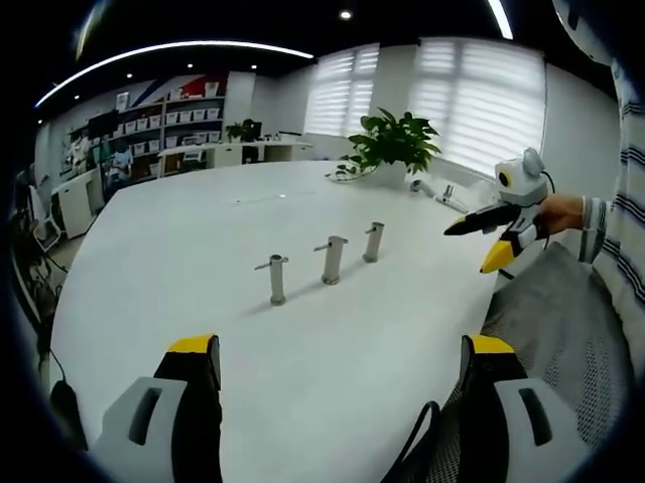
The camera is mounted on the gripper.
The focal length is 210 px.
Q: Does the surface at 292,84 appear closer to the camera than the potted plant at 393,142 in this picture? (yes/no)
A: No
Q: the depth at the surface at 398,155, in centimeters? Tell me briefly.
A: Roughly 81.4 cm from the viewpoint.
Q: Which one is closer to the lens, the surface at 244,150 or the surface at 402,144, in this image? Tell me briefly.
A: The surface at 402,144 is nearer.
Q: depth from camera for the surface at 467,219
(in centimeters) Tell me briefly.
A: Roughly 31.1 cm.
